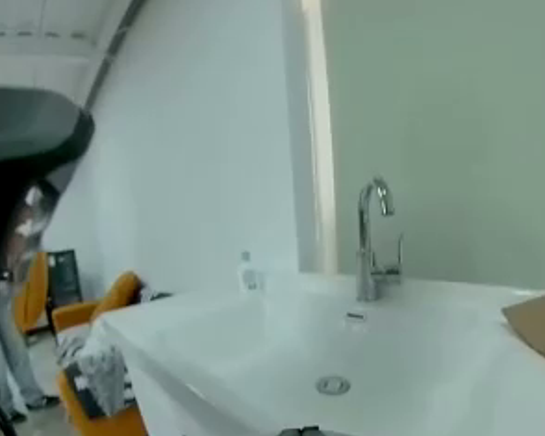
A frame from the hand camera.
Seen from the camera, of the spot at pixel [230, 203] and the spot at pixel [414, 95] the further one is the spot at pixel [230, 203].
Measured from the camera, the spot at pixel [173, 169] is 140.5 centimeters away.
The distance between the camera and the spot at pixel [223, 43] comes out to 108.4 centimeters.
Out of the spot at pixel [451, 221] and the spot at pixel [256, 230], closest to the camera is the spot at pixel [451, 221].
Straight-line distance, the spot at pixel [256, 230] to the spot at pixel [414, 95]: 63.6 centimeters.
